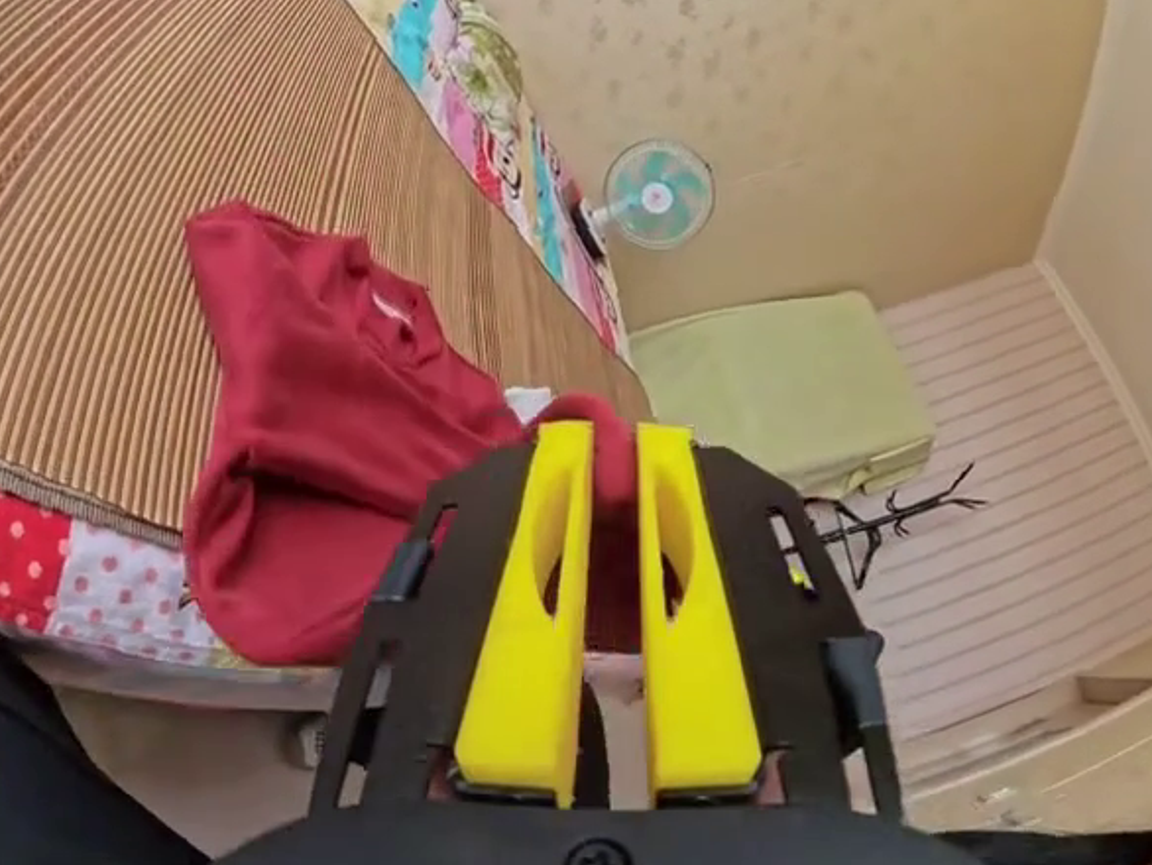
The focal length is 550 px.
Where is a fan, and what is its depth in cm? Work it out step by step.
Position in the image: (657, 197)
Endpoints: (606, 184), (710, 206)
Span in the image = sqrt((710 - 606)^2 + (206 - 184)^2) = 106 px
Actual span ≈ 36.5 cm
Distance = focal length * actual span / span in the image = 550 * 36.5 / 106 = 189.4 cm
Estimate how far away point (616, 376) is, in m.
1.62
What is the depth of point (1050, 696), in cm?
216.7
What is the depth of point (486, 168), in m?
1.16
